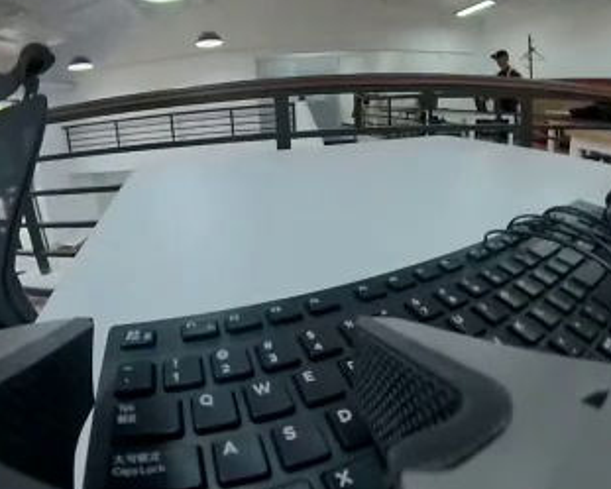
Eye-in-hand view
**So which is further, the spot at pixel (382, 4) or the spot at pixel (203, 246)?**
The spot at pixel (382, 4) lies farther out.

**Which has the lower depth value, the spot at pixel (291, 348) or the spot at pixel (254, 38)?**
The spot at pixel (291, 348) is closer to the camera.

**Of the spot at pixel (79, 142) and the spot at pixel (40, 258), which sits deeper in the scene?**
The spot at pixel (79, 142) is deeper.

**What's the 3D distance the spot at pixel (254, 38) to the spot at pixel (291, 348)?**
Best guess: 613 centimeters.

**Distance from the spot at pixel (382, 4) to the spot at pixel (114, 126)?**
Estimated: 608 centimeters.

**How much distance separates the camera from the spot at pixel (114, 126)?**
Looks like 482 centimeters.

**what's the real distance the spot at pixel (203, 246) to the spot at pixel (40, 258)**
~148 centimeters

